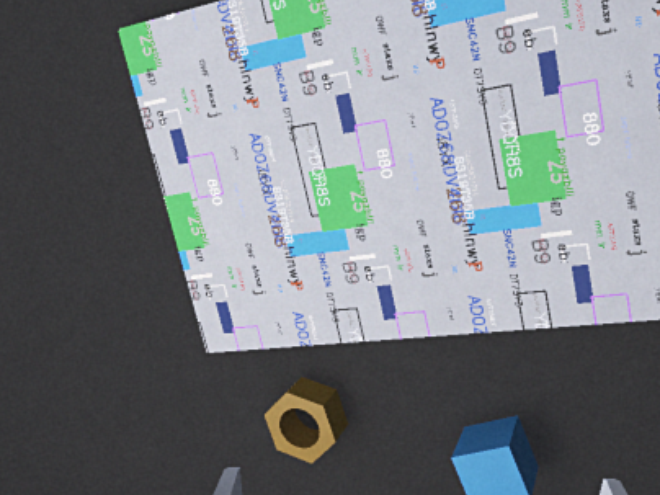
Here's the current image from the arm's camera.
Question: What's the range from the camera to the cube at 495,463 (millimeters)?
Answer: 300 mm.

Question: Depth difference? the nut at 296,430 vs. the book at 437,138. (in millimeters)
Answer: 72 mm.

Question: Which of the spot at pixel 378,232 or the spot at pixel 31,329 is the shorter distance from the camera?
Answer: The spot at pixel 378,232.

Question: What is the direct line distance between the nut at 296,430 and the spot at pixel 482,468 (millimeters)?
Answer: 97 mm.

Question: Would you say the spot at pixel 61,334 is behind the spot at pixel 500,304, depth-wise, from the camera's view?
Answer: Yes.

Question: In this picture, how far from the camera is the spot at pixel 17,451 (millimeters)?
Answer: 450 mm.

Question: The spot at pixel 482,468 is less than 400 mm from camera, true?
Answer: Yes.

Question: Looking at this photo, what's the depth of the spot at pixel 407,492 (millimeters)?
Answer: 352 mm.

